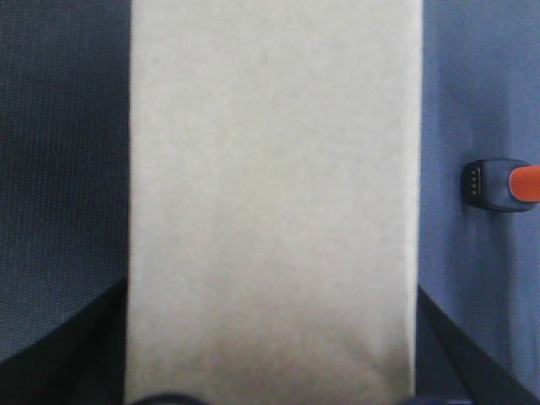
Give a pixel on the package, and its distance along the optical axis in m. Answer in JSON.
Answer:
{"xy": [274, 194], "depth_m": 0.079}

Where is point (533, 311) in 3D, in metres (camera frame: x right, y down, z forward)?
(0.243, 0.113, 0.373)

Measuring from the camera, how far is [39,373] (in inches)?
2.59

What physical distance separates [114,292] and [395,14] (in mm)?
83

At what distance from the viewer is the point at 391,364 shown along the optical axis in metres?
0.076

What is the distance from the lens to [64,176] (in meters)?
0.213

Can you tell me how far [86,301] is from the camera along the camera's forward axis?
0.743 feet

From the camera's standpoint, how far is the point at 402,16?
7.9cm

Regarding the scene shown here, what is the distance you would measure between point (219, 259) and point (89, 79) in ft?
0.542

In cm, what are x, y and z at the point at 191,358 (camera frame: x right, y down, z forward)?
(-1.2, 3.2, 7.7)

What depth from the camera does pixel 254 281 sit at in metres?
0.078

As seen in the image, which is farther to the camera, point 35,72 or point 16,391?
point 35,72

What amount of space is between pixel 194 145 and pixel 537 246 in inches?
16.05

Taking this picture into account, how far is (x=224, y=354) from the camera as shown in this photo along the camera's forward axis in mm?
77

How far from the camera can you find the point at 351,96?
0.079 metres

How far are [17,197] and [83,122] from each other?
0.176ft

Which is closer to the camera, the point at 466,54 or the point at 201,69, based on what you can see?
the point at 201,69
